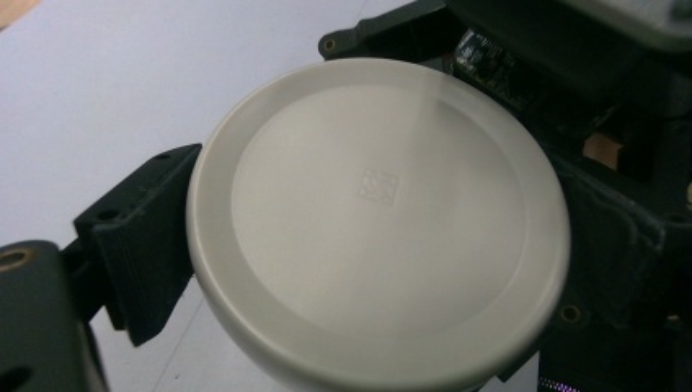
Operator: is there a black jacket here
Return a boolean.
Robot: False
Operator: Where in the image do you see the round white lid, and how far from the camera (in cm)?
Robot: (379, 237), 7.2 cm
